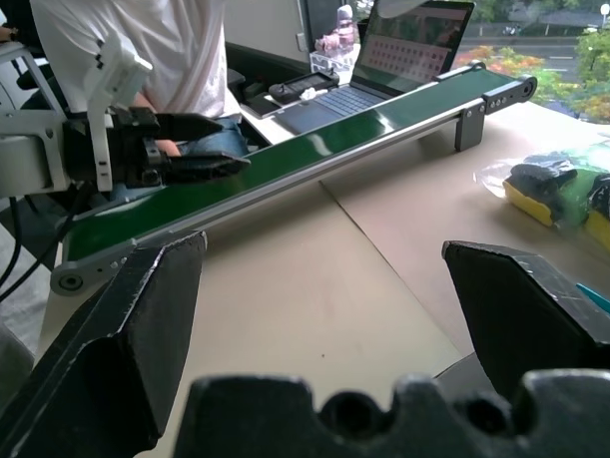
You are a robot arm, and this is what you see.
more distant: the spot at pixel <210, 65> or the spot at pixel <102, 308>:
spot at pixel <210, 65>
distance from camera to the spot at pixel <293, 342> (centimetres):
37
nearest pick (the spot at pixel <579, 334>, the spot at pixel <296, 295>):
spot at pixel <579, 334>
